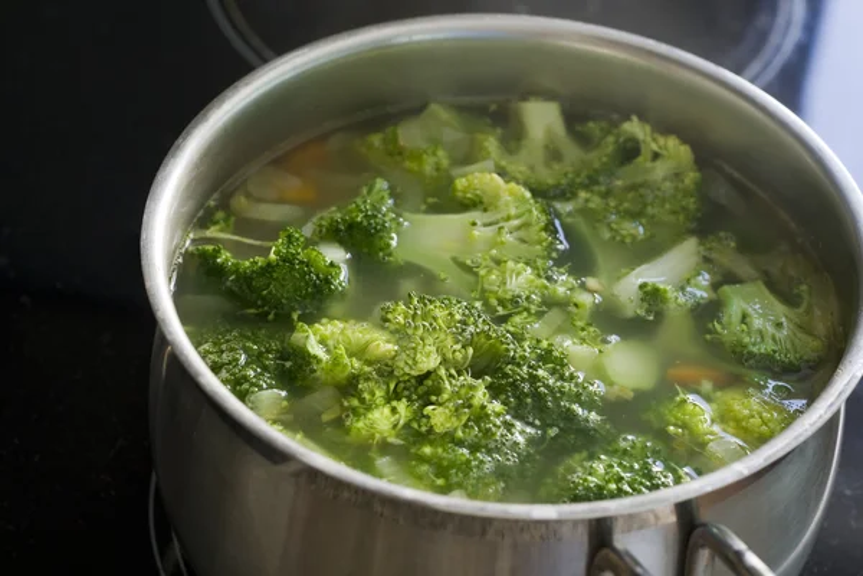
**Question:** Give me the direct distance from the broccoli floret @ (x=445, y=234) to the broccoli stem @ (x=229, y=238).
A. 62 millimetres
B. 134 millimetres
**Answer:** A.

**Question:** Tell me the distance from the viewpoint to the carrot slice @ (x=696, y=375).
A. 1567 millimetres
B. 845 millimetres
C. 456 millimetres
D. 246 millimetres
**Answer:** C.

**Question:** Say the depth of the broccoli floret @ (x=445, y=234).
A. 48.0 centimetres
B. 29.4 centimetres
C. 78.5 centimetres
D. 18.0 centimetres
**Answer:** A.

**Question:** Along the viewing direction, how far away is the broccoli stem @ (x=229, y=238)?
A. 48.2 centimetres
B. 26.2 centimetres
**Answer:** A.

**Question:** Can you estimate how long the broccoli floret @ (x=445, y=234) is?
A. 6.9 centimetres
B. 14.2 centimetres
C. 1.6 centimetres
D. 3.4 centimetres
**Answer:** A.

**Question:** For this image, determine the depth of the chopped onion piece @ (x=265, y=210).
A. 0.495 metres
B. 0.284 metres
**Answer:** A.

